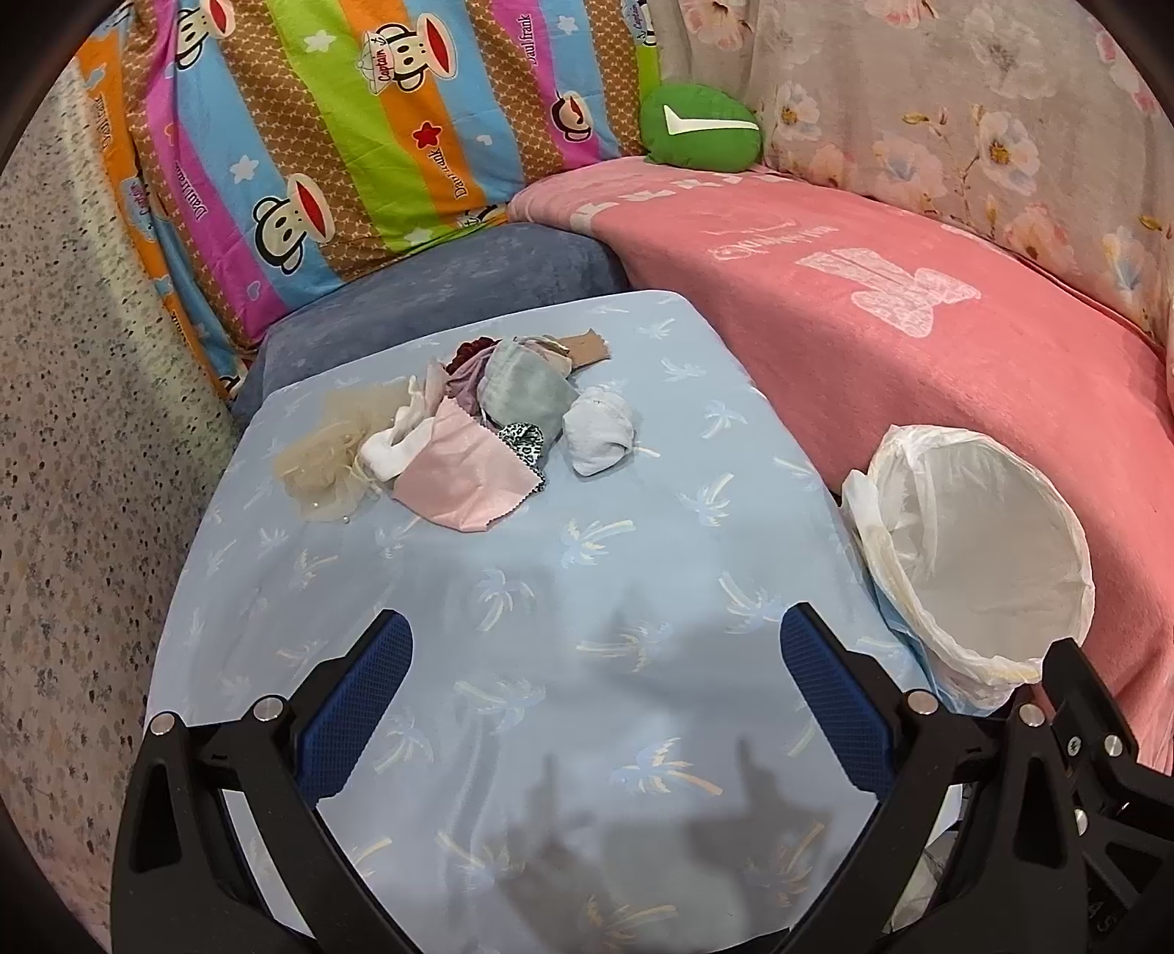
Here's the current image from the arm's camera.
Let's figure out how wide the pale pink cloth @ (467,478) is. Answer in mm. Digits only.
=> 82
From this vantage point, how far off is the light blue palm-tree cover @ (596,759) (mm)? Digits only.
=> 219
